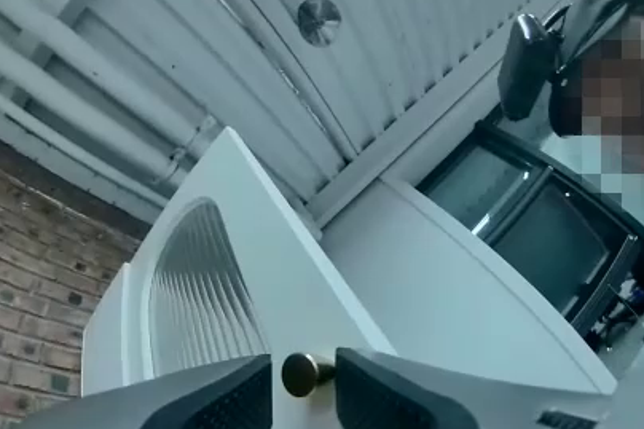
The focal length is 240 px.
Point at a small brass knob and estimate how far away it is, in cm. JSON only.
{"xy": [303, 375], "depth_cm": 8.8}
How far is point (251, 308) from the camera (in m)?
0.15
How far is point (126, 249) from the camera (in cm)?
76.3
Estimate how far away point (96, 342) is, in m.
0.30
